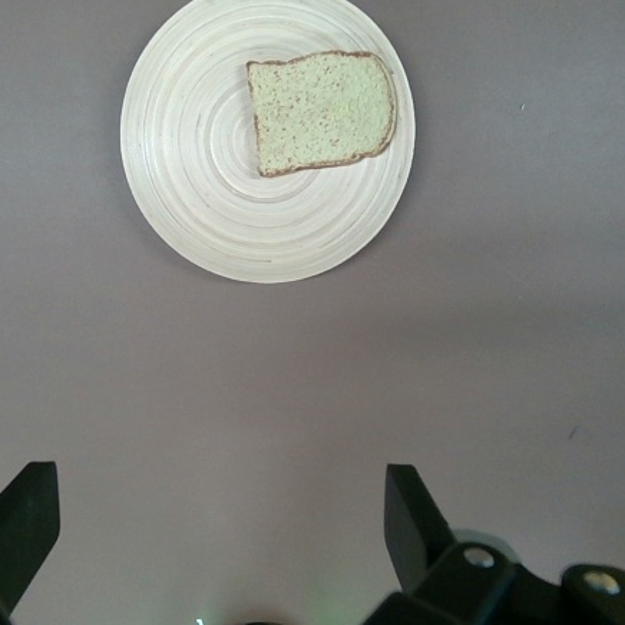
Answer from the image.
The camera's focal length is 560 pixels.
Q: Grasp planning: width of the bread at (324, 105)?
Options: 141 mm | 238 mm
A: 141 mm
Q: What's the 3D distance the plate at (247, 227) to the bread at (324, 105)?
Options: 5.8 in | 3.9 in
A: 5.8 in
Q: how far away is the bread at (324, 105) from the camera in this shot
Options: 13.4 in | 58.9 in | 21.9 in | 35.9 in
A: 21.9 in
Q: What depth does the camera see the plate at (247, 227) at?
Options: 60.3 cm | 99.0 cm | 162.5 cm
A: 60.3 cm
